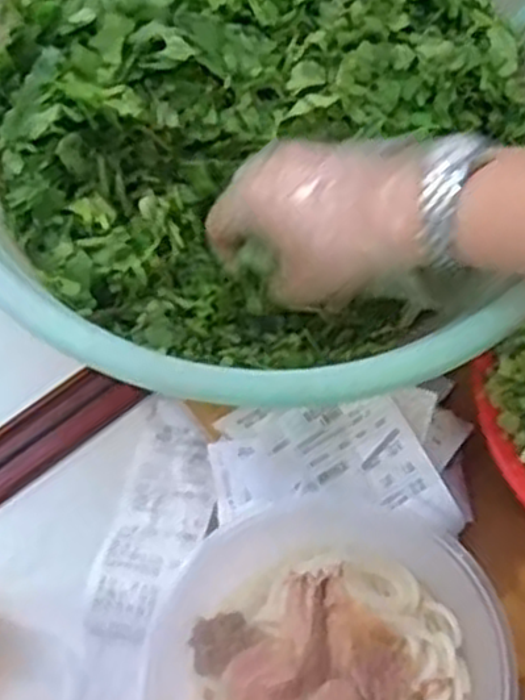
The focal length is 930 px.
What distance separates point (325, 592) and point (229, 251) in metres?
0.20

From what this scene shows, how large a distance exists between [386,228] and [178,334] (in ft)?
0.51

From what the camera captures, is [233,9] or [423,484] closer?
[423,484]

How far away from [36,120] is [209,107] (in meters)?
0.09

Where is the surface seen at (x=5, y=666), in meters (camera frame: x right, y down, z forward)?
(-0.143, 0.176, 0.510)

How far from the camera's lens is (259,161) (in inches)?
18.47

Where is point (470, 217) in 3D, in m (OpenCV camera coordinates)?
(0.086, -0.054, 0.389)

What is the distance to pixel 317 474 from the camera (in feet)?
1.50

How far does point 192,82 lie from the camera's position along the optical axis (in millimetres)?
519

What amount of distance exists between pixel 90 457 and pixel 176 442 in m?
0.05

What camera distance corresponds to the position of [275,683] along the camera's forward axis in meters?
0.37

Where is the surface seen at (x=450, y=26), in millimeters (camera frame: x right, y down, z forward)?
(106, -181, 538)

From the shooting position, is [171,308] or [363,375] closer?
[363,375]

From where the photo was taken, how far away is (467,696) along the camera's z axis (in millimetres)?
374

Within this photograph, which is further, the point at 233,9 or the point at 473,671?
the point at 233,9

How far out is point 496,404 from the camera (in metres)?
0.46

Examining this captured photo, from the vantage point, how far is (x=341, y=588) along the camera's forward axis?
38.4 centimetres

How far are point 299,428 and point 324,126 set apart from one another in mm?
178

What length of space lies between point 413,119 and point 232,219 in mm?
130

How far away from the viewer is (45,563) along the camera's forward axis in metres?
0.53

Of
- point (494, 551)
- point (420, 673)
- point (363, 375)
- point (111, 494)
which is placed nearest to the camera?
point (420, 673)

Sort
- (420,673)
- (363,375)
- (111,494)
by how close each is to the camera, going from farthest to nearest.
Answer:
(111,494) > (363,375) > (420,673)

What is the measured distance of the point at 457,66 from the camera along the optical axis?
1.731ft
